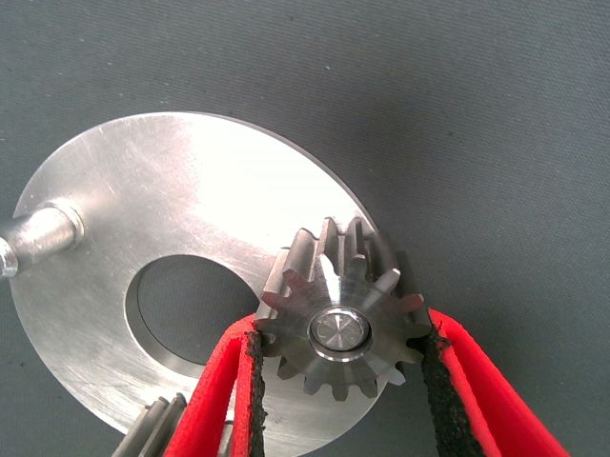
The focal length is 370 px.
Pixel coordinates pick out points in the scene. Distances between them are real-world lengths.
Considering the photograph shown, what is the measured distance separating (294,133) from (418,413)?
113 mm

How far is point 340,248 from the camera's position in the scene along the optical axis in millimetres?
97

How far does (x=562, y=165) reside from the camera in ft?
0.335

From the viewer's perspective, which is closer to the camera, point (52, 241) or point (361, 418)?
point (52, 241)

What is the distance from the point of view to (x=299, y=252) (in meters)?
0.093

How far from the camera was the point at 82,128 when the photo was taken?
4.39 inches

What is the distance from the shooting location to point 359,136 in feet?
0.342

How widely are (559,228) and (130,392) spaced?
0.164m

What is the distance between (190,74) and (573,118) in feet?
0.347

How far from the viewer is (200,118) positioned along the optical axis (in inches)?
4.08

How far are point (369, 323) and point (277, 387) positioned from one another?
67mm

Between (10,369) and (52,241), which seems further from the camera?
(10,369)

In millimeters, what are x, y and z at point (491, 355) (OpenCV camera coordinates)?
(64, 42, 127)

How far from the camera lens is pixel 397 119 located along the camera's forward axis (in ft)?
0.335

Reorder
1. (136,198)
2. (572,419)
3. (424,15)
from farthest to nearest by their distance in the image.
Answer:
(572,419) > (136,198) > (424,15)

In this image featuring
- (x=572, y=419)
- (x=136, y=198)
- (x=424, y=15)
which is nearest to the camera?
(x=424, y=15)

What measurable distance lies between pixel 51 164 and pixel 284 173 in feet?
0.241

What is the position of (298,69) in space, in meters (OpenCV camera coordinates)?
(-0.002, -0.045, 0.100)

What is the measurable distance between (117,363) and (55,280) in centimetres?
3.9

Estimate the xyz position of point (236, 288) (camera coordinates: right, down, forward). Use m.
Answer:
(-0.024, 0.018, 0.126)

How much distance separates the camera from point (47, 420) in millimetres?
162

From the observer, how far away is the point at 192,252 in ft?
0.391

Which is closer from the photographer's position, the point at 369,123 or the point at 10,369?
the point at 369,123
